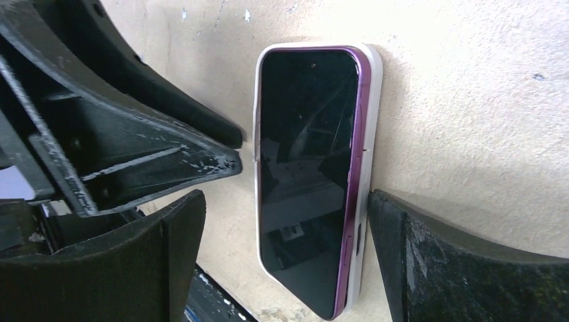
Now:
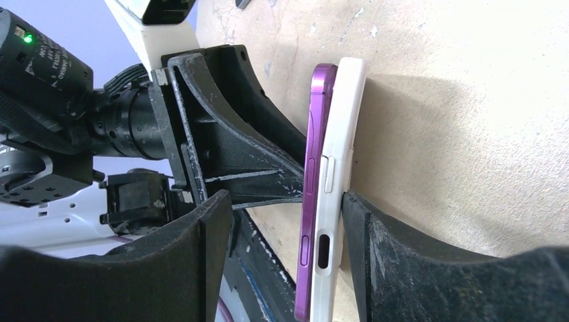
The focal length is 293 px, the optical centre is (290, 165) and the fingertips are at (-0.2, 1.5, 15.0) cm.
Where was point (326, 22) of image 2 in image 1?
[196, 6]
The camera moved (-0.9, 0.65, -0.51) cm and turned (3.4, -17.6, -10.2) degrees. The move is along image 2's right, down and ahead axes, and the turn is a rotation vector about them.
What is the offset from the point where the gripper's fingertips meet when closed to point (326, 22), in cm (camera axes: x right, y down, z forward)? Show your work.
Match in image 1: (196, 6)
Lens distortion: small, but the parallax is too slight for a reliable depth
Depth by eye ≈ 22.9 cm
Right of the camera ≈ 2.9 cm
Down from the camera ≈ -11.3 cm
From the fingertips = (right, down, depth) − fingertips = (2.9, -11.3, 22.9) − (-0.2, 1.5, 15.0) = (3.1, -12.8, 7.9) cm
Between the fingers? no
